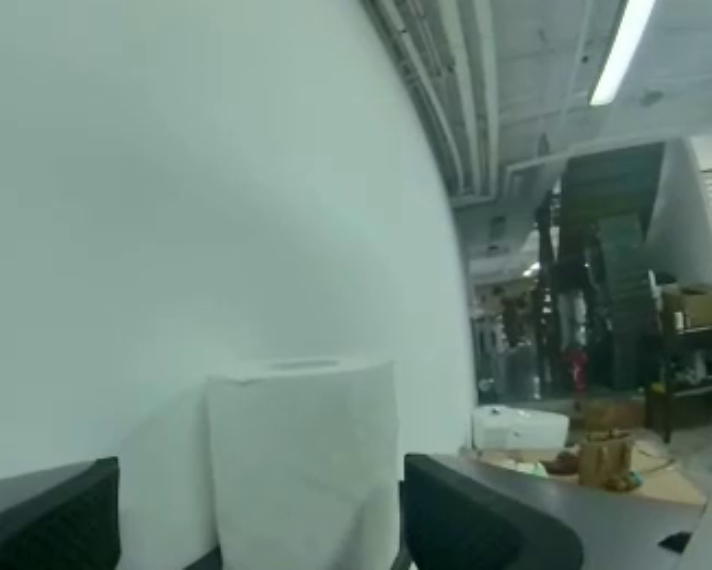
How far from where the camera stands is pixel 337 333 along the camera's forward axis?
34.0cm

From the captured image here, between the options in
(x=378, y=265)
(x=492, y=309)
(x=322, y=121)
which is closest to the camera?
(x=322, y=121)

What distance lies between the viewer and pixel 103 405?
0.343 feet

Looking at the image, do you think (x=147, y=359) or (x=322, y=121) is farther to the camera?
(x=322, y=121)

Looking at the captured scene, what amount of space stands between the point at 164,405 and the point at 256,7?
0.41 meters

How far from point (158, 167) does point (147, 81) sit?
0.06 meters

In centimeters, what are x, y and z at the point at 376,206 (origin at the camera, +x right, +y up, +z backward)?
(3.8, 13.4, -57.3)

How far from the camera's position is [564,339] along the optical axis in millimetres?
3737

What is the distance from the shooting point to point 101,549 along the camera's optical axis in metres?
0.05

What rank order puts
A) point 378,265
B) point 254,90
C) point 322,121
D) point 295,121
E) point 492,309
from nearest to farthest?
point 254,90 < point 295,121 < point 322,121 < point 378,265 < point 492,309

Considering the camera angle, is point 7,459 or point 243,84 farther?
point 243,84

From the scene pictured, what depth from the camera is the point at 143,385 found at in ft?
0.41

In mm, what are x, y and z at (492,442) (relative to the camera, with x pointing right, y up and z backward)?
(732, -783, -1612)

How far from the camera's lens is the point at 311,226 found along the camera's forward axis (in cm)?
32.0

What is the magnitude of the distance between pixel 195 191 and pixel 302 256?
12.9cm

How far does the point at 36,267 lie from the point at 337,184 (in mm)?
359

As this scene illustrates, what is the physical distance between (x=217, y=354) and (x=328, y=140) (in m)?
0.33

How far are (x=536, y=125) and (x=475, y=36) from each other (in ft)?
4.83

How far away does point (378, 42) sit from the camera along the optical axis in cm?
125.3

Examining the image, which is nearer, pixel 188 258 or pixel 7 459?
pixel 7 459

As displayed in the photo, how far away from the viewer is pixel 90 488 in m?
0.05

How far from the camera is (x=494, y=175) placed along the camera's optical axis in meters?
3.24

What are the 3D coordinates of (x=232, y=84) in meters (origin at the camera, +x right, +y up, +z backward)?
(-0.091, 0.166, -0.234)
